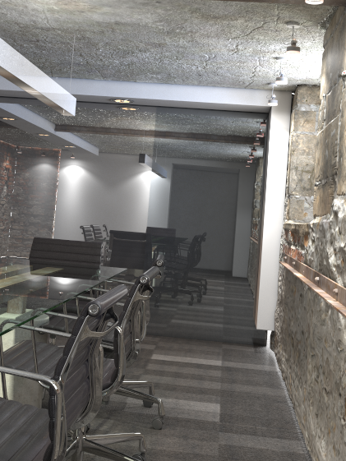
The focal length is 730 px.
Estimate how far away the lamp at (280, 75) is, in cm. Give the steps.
Edges: (281, 56), (281, 85)
Physical size ≈ 19.1 cm
Apparent size = 85 - 56 = 29 px
Distance from the camera = focal length * physical size / apparent size = 730 * 19.1 / 29 = 480.8 cm
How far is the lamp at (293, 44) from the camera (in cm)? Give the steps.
Edges: (293, 20), (293, 56)
Physical size ≈ 19.4 cm
Apparent size = 56 - 20 = 36 px
Distance from the camera = focal length * physical size / apparent size = 730 * 19.4 / 36 = 393.4 cm
